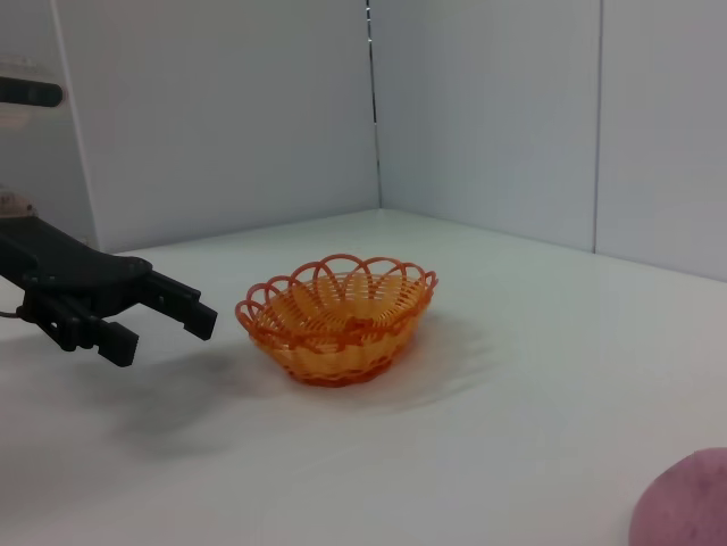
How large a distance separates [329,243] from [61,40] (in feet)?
1.24

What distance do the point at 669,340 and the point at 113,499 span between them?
0.36 meters

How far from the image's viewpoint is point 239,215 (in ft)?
3.06

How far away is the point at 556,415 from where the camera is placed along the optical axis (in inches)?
14.95

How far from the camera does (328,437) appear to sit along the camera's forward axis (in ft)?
1.23

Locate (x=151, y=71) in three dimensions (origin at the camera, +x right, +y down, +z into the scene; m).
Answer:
(-0.266, -0.247, 0.841)

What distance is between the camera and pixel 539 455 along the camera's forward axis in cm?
34.2

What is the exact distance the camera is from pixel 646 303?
0.55 m

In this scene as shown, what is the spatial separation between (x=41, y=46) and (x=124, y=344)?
22.58 inches

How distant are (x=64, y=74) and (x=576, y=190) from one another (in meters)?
0.59

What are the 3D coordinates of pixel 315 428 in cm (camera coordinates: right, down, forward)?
(-3.1, 8.5, 38.3)

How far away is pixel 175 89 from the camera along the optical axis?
2.819 ft

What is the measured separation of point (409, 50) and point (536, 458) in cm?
67.7

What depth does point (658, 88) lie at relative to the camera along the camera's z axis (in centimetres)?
59.5

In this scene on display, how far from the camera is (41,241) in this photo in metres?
0.44

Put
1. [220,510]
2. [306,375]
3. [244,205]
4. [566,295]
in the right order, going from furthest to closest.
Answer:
[244,205] > [566,295] > [306,375] > [220,510]

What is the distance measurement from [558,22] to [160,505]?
22.56 inches

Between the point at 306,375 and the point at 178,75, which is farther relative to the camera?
the point at 178,75

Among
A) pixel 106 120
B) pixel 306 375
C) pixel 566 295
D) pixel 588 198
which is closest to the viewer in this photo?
pixel 306 375

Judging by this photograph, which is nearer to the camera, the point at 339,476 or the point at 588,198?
the point at 339,476

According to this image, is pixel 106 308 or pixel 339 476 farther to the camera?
pixel 106 308

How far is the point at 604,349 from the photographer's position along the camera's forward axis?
463 mm

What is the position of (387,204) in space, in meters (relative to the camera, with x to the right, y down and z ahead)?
(0.026, -0.105, 1.024)
